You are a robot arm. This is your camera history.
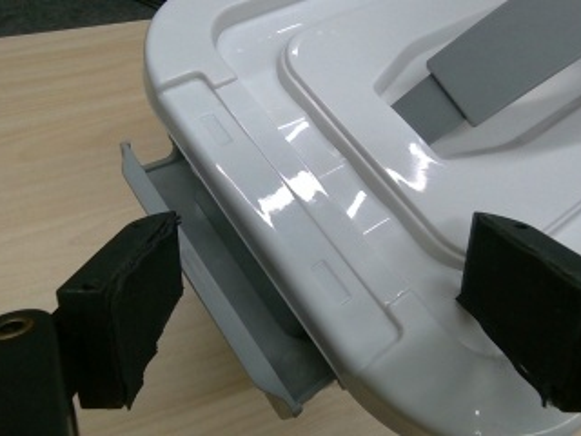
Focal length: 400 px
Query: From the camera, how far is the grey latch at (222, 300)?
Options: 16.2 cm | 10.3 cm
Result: 10.3 cm
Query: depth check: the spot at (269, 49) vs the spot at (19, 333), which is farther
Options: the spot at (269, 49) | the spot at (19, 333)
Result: the spot at (269, 49)
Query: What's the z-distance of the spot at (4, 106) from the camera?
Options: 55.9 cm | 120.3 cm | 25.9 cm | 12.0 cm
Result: 25.9 cm
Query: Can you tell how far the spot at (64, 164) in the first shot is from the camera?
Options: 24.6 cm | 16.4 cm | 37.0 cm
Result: 24.6 cm
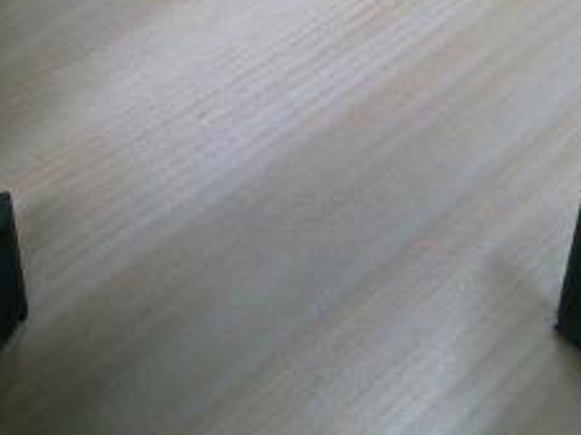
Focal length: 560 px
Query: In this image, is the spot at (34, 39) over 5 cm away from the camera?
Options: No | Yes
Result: Yes
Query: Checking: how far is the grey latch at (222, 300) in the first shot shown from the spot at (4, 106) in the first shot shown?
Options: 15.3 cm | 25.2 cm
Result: 25.2 cm
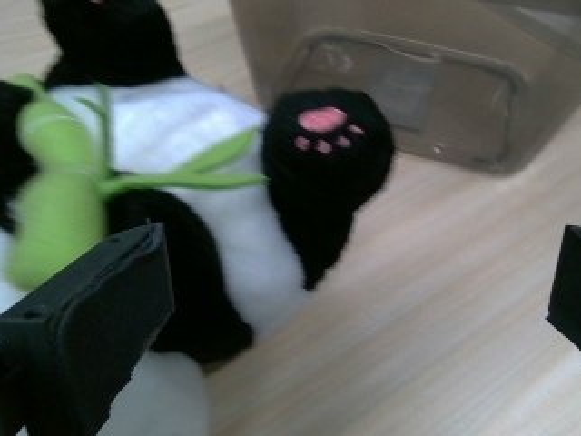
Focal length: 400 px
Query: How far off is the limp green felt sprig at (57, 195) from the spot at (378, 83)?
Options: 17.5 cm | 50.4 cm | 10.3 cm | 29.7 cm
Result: 17.5 cm
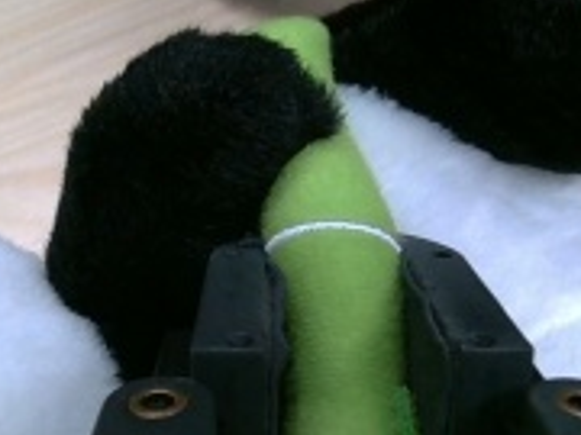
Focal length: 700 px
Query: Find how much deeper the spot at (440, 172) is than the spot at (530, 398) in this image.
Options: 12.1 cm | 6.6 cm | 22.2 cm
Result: 6.6 cm
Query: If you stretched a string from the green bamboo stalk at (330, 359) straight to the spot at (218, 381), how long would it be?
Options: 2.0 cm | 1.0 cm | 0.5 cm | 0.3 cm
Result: 2.0 cm
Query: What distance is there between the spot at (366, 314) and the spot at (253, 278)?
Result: 1.6 cm
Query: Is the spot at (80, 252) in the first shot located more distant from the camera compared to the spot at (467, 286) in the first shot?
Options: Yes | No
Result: Yes
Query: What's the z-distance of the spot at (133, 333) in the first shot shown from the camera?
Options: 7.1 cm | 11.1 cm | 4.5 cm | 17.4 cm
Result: 7.1 cm
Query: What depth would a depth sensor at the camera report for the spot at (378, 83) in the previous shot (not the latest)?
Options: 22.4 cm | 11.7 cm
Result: 22.4 cm
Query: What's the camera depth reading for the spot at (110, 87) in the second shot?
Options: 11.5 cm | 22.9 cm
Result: 11.5 cm
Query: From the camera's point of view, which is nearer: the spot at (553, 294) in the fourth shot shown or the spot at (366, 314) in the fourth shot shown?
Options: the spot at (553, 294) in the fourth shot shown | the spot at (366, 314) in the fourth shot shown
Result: the spot at (366, 314) in the fourth shot shown
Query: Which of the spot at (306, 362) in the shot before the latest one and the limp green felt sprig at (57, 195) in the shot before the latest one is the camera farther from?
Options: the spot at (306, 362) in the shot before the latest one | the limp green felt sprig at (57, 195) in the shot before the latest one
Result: the spot at (306, 362) in the shot before the latest one
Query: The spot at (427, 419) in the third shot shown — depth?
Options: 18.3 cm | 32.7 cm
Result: 18.3 cm
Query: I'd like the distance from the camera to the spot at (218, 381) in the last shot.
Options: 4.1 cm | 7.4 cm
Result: 7.4 cm
